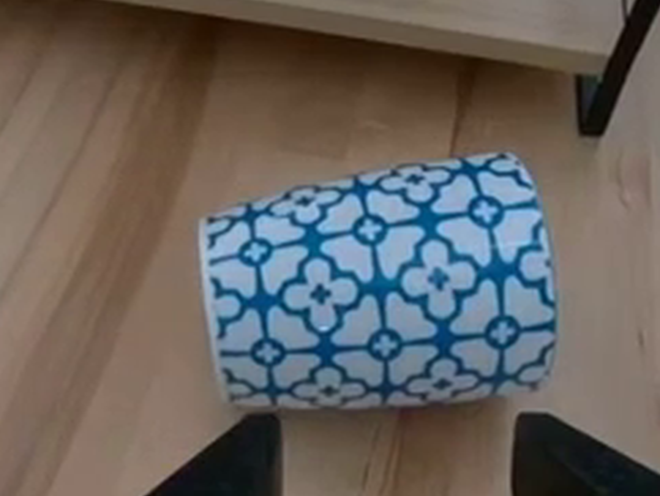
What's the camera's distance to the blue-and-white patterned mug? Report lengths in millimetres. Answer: roughly 266 mm
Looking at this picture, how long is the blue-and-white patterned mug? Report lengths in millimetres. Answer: roughly 106 mm
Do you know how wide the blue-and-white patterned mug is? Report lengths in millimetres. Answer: roughly 74 mm
